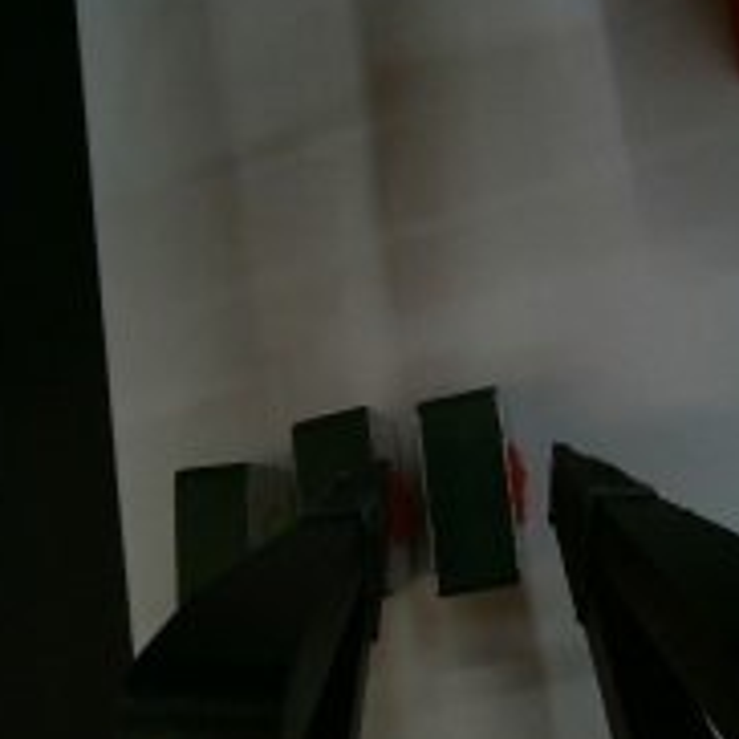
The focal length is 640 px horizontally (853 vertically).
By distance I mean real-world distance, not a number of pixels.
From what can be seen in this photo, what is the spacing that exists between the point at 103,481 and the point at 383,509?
0.401ft

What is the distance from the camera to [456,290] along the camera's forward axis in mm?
200

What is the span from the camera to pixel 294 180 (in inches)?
8.62

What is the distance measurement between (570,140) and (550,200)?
16 mm

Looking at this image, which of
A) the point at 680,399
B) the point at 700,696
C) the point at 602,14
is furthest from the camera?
the point at 602,14

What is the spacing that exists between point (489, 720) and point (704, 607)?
0.118 meters

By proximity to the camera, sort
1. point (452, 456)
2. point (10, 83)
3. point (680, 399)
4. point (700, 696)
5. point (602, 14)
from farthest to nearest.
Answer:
point (10, 83)
point (602, 14)
point (680, 399)
point (452, 456)
point (700, 696)

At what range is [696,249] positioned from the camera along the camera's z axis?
0.182 metres

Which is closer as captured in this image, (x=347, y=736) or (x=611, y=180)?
(x=347, y=736)

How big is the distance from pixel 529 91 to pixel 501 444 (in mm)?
95

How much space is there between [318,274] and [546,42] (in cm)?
9.2

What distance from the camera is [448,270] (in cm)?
20.1

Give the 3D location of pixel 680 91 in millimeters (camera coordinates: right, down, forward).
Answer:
(95, -64, 189)

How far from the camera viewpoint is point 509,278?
196 mm

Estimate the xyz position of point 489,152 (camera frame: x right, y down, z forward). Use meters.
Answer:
(0.038, -0.052, 0.203)

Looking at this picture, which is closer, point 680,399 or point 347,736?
point 347,736

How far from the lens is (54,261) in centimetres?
24.0

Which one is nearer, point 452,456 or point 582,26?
point 452,456

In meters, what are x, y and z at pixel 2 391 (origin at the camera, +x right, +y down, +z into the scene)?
(-0.131, 0.006, 0.239)

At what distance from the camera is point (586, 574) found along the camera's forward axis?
11.8 centimetres

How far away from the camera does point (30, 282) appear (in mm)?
241

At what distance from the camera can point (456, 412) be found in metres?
0.159
